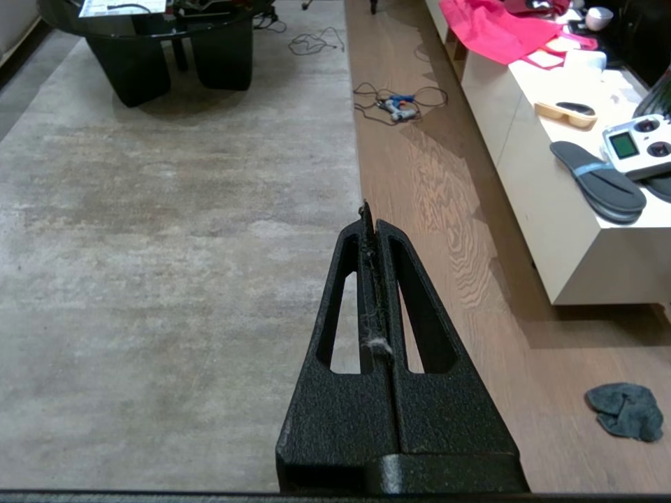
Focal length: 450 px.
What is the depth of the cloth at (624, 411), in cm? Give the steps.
Actual span ≈ 12.7 cm
Edges: (619, 436), (630, 383)
Span in pixels = √((630 − 619)² + (436 − 383)²) = 54 px
Distance from the camera = focal length × actual span ÷ span in pixels = 450 × 12.7 ÷ 54 = 105.8 cm
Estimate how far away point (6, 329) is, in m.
1.222
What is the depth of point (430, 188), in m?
1.636
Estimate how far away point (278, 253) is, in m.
1.415
